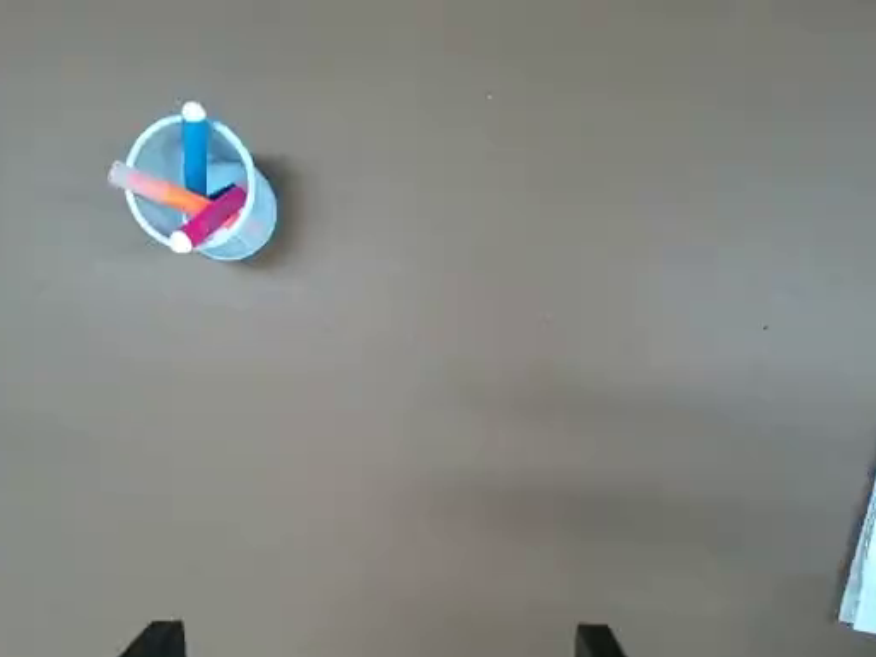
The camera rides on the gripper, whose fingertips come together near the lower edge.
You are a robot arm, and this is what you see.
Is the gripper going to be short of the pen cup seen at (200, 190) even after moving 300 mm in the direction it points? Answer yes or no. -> Yes.
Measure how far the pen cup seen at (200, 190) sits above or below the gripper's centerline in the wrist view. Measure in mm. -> Up: 178 mm.
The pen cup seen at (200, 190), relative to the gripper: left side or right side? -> Left.
